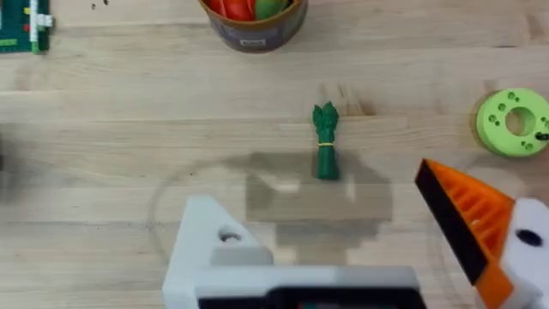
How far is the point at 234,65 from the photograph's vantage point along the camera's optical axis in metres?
0.432

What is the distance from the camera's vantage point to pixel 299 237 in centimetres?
41.3

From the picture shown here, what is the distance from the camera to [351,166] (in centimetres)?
41.6

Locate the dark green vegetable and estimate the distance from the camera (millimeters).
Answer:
(324, 141), 396 millimeters

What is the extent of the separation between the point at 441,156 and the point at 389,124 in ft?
0.262

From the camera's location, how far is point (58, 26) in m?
0.448

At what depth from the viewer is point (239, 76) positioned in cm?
43.1

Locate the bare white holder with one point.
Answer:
(210, 249)

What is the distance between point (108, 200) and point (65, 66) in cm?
20.1

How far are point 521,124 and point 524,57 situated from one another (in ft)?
0.298

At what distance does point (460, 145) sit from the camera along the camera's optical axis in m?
0.412

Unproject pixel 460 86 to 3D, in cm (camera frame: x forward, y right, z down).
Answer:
(41.7, 25.1, -9.5)

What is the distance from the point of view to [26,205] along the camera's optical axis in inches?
16.93

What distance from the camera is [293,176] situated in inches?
16.46

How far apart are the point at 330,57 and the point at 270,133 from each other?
0.132 m

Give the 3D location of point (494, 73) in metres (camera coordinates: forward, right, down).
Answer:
(0.416, 0.297, -0.112)

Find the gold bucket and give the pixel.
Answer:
(256, 21)

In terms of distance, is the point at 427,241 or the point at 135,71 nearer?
the point at 427,241
